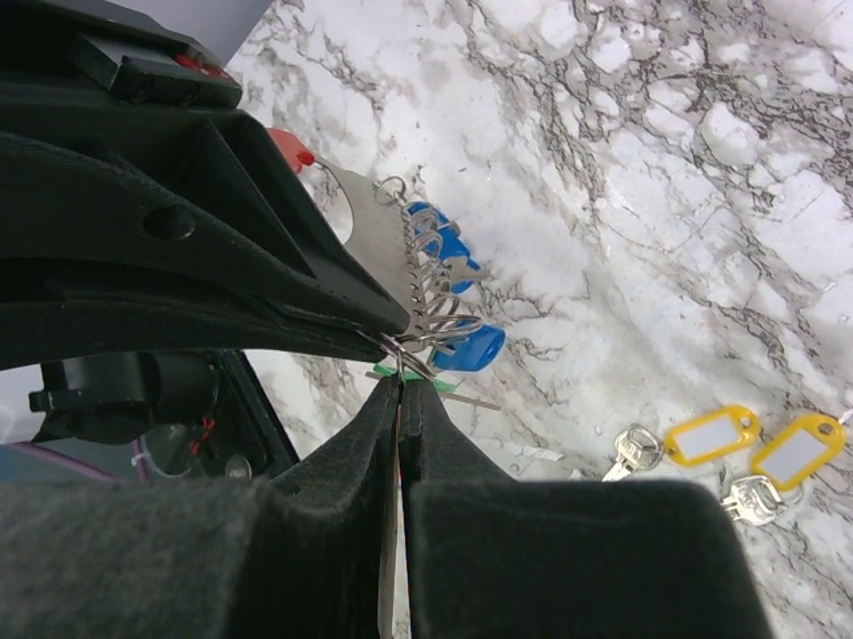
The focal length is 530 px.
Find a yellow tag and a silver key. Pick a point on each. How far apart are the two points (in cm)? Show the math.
Yellow tag: pixel (724, 431), depth ≈ 27.6 cm
Silver key: pixel (753, 499), depth ≈ 26.8 cm
Offset in the image plane ≈ 3.6 cm
Depth offset = 27.6 - 26.8 = 0.8 cm
Distance = √(offset in the image plane² + depth offset²) = √(3.6² + 0.8²) = 3.7 cm
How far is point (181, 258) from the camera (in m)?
0.11
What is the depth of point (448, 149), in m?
0.38
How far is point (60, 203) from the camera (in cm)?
8.4
